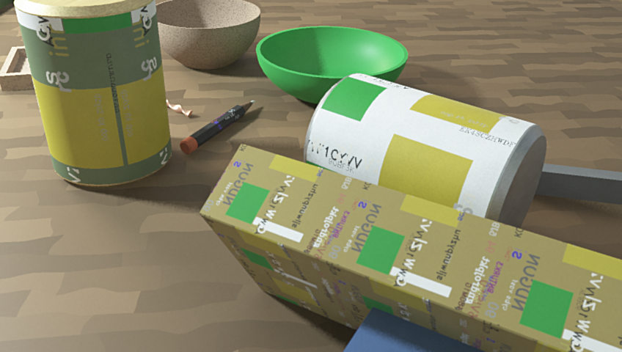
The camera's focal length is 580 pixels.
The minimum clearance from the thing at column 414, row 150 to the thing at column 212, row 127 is 0.097 m.
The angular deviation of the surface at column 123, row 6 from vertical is 45 deg.
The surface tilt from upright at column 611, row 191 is 0 deg.
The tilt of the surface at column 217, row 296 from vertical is 90 deg.
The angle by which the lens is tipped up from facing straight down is 58 deg.
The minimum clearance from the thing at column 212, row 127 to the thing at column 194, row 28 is 0.070 m.
